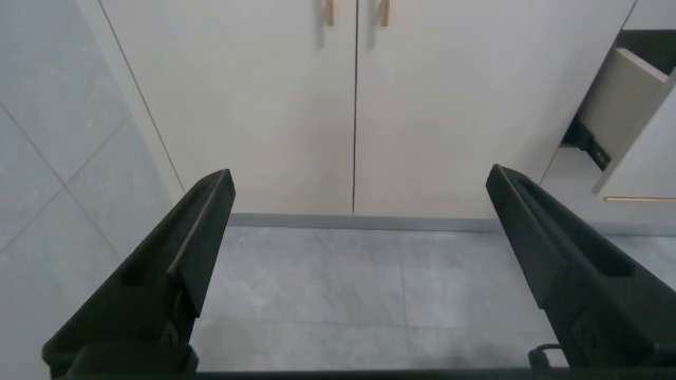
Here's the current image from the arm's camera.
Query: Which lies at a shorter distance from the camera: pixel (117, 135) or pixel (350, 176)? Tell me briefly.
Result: It's pixel (117, 135).
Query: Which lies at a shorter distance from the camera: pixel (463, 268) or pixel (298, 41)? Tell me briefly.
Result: It's pixel (298, 41).
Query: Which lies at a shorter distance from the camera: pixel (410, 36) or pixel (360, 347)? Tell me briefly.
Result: It's pixel (410, 36).
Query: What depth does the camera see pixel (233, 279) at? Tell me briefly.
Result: Maybe 90.0 centimeters.
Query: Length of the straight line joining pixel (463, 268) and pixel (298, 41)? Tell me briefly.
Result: Estimated: 69.2 centimeters.
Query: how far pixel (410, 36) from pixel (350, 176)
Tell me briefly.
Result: Looks like 33.2 centimeters.
